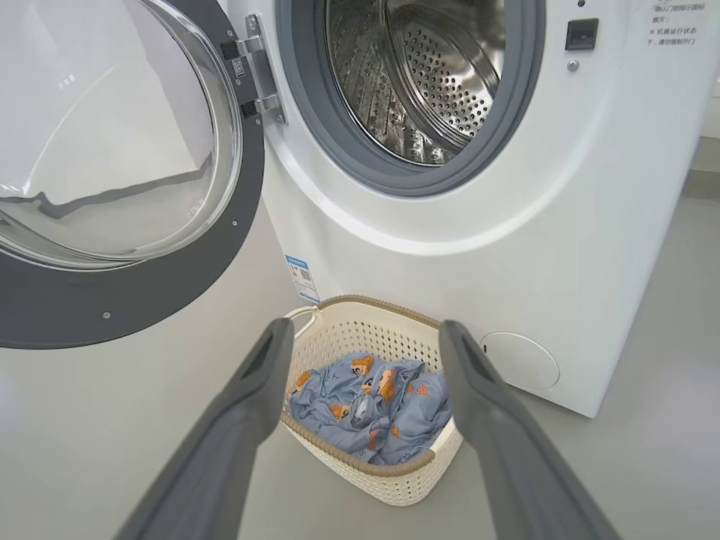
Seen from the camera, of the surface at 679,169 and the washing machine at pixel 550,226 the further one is the washing machine at pixel 550,226.
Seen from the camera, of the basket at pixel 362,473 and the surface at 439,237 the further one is the surface at 439,237.
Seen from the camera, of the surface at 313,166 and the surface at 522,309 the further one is the surface at 313,166.
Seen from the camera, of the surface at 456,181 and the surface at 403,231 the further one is the surface at 403,231.
